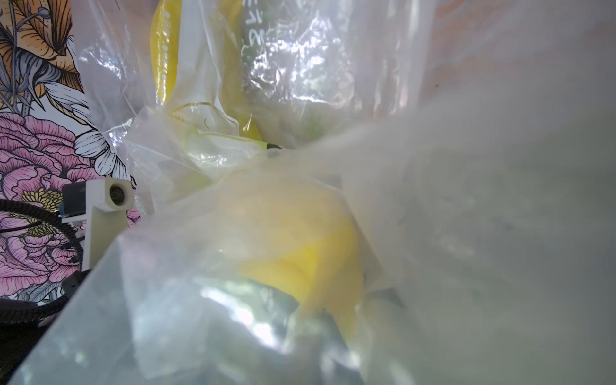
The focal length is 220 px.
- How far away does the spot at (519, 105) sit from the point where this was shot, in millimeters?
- Approx. 78mm
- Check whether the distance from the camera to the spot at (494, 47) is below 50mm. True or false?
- False
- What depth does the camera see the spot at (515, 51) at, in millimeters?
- Approx. 76mm
